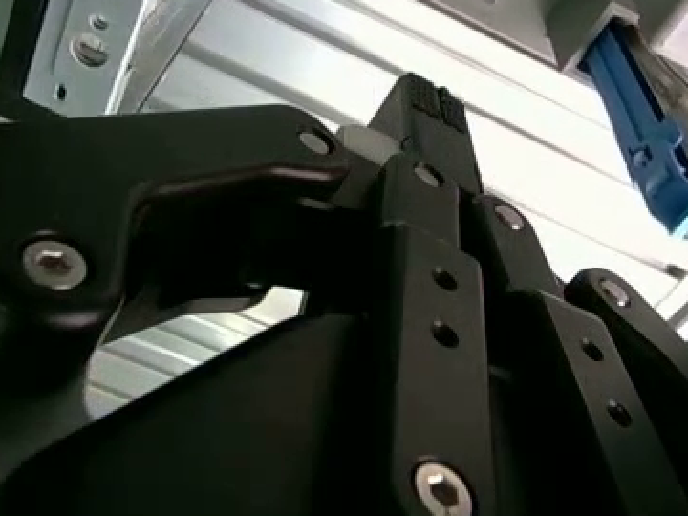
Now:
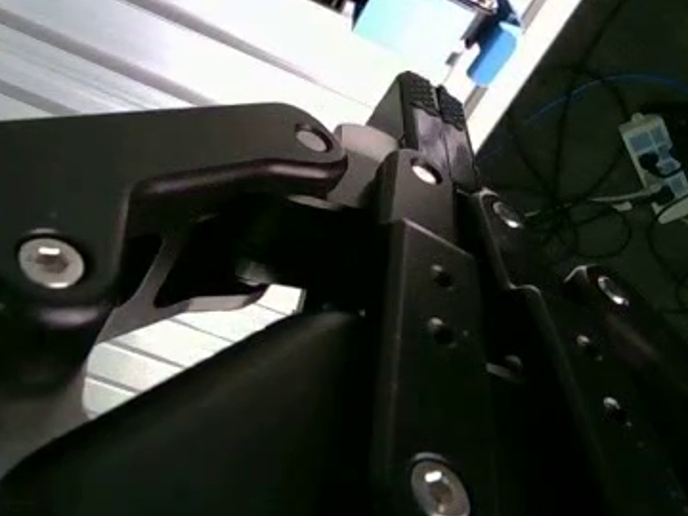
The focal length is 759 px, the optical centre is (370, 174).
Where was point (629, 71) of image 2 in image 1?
out of view
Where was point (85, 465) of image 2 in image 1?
on the gripper
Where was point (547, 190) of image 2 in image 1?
hidden
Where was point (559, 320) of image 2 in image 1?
on the gripper
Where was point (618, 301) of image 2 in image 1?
on the gripper
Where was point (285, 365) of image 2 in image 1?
on the gripper
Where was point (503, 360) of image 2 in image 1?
on the gripper
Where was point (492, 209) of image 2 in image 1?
on the gripper
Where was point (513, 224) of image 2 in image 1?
on the gripper
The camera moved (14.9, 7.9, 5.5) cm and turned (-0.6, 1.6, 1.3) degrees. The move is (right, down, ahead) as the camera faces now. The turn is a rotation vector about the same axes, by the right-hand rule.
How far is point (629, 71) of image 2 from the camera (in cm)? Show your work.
In image 1: out of view, so can't triangulate
Depth by eye: about 127.5 cm
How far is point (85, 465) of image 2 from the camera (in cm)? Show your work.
In image 1: it moves with the camera, so can't triangulate
Depth by eye: about 6.0 cm
